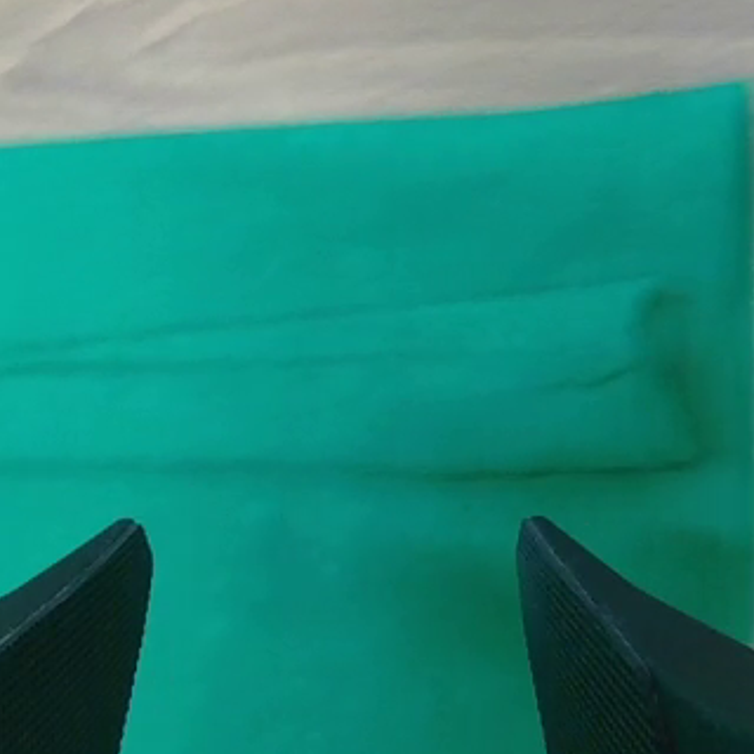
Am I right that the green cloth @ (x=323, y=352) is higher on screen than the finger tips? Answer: Yes
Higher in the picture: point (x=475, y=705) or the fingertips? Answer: The fingertips
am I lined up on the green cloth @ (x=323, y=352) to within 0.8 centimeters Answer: No
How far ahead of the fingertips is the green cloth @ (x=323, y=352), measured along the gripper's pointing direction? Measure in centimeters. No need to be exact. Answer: About 6 centimeters
